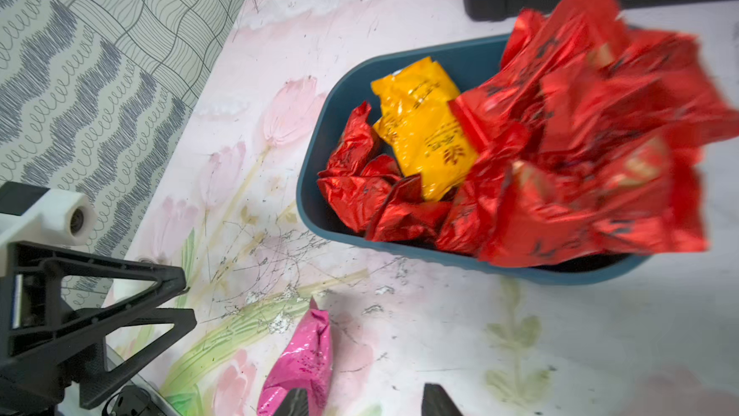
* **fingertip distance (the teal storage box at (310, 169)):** 20.1 cm
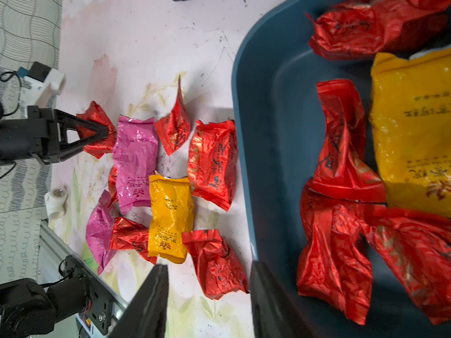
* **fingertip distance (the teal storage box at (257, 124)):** 14.6 cm
